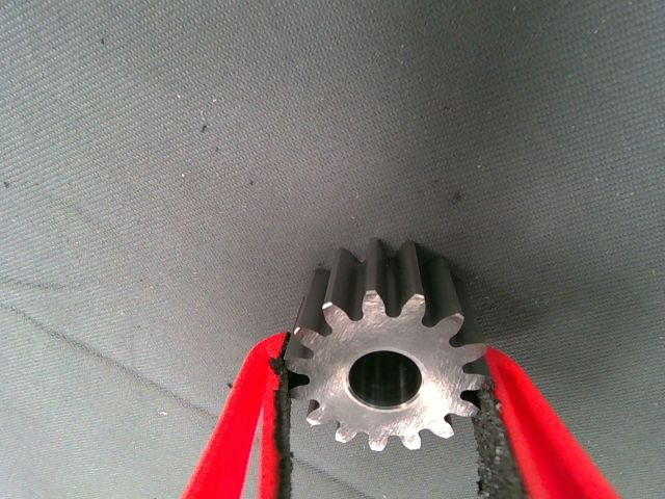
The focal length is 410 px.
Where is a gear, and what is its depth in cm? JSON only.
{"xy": [377, 324], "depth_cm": 7.4}
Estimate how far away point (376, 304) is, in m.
0.07
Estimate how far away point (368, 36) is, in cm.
7.6
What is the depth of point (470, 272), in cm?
9.6
